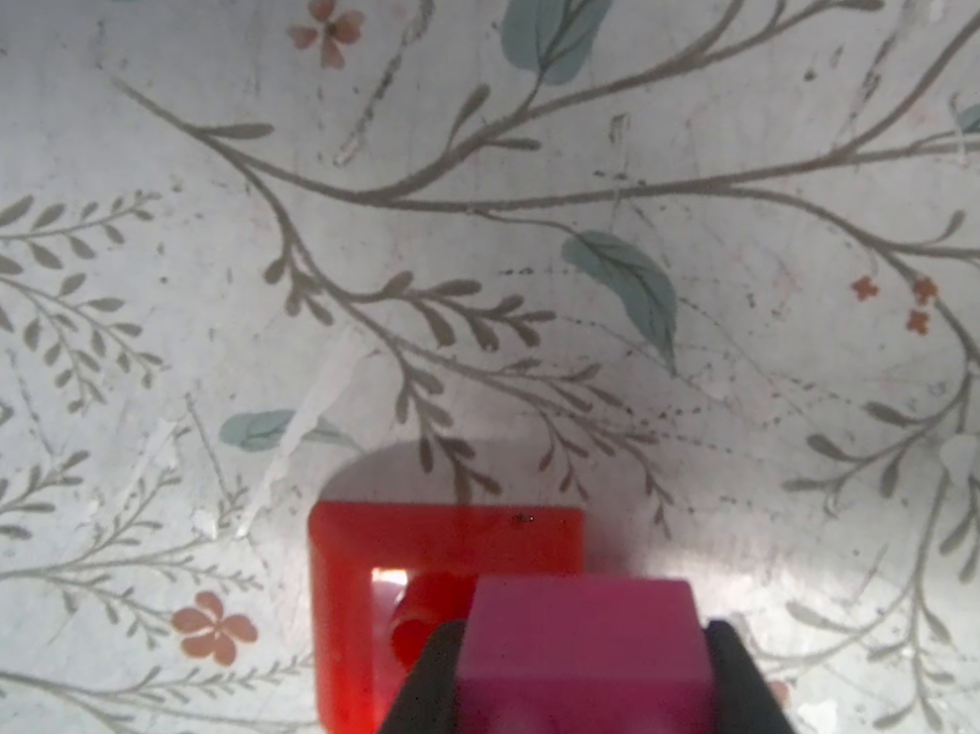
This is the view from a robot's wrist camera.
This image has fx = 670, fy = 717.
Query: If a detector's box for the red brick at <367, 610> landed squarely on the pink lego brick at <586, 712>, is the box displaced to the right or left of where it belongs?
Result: right
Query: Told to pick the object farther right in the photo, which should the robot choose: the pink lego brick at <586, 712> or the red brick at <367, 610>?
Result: the pink lego brick
